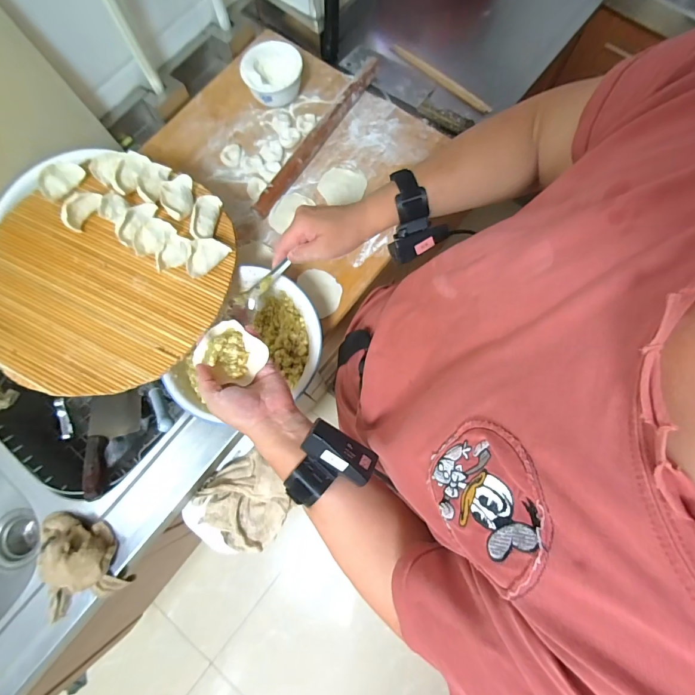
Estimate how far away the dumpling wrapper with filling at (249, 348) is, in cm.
41.1
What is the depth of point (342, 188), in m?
0.635
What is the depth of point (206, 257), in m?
0.472
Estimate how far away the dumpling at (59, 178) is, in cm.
52.2
